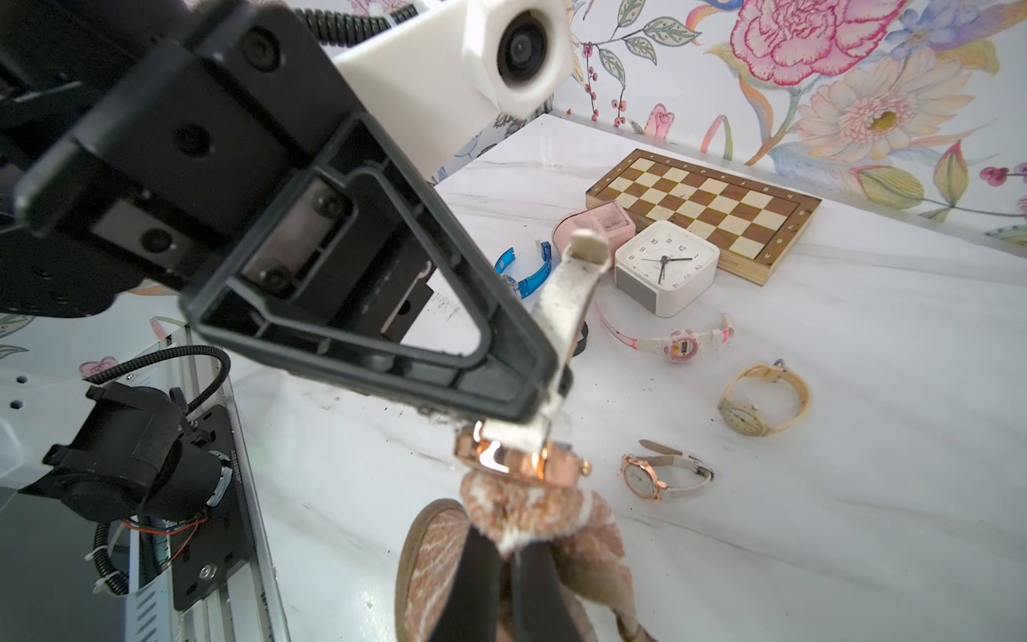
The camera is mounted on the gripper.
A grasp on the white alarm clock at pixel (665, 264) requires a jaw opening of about 9 centimeters.
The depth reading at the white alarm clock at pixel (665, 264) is 39 centimeters.
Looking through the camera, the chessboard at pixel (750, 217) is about 41 centimeters away.
